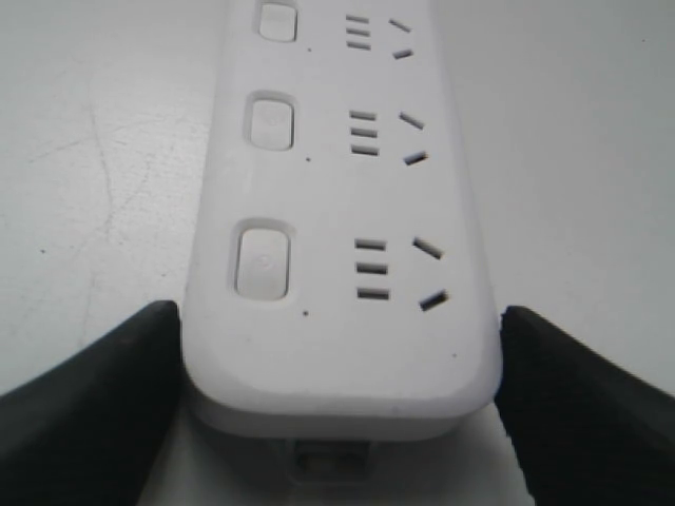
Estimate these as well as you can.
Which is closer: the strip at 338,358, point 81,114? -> strip at 338,358
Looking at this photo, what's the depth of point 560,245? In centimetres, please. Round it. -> 17
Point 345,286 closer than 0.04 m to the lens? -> No
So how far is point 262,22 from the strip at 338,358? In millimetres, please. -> 92
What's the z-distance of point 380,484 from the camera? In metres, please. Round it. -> 0.12
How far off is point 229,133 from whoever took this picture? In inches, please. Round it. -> 5
